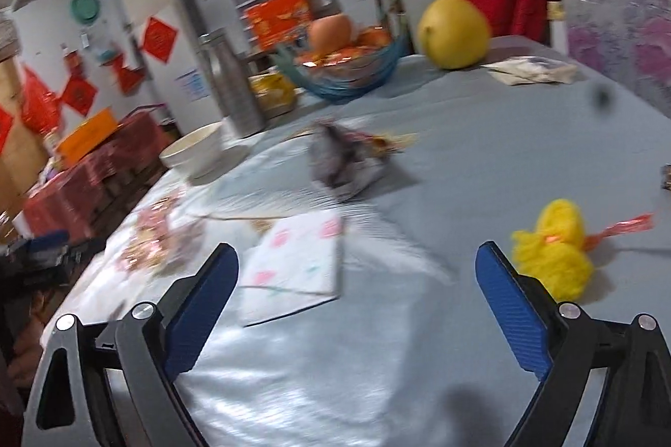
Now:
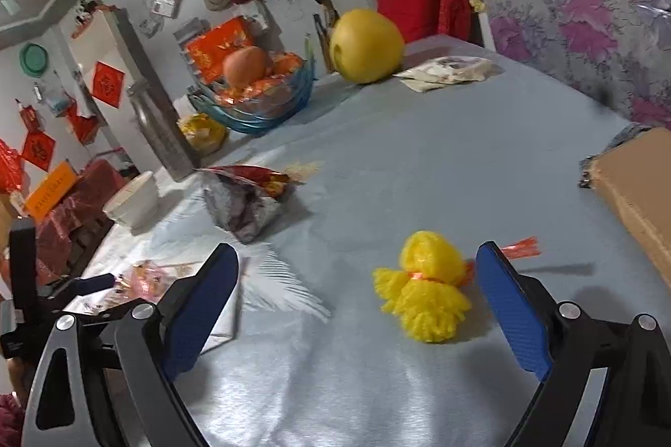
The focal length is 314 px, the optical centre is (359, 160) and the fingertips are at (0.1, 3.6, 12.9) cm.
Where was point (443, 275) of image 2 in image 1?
[577, 240]
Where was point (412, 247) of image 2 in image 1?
[551, 213]
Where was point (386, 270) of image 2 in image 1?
[525, 233]
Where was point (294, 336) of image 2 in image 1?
[411, 298]
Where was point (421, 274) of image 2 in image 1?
[558, 237]
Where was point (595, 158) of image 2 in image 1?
out of view
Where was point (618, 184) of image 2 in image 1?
out of view
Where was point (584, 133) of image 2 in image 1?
[663, 144]
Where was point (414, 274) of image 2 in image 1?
[549, 238]
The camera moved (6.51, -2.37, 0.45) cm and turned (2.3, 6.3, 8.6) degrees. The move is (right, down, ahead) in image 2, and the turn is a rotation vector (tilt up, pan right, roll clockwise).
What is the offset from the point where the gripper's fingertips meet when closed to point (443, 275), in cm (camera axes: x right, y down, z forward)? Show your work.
Match in image 1: (577, 240)
Lens distortion: too large to triangulate
Depth by eye ≈ 15.0 cm
Right of the camera ≈ 4.4 cm
Down from the camera ≈ 6.0 cm
Offset = (right, down, depth) − fingertips = (4.4, 6.0, 15.0) − (0.1, 3.6, 12.9) = (4.3, 2.4, 2.1) cm
Between the fingers? no
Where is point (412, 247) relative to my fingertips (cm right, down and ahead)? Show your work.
Match in image 1: (551, 213)
Lens distortion: too large to triangulate
Depth by eye ≈ 16.3 cm
Right of the camera ≈ 2.9 cm
Down from the camera ≈ 4.7 cm
Offset = (right, down, depth) − fingertips = (2.9, 4.7, 16.3) − (0.1, 3.6, 12.9) = (2.8, 1.1, 3.4) cm
Between the fingers? no
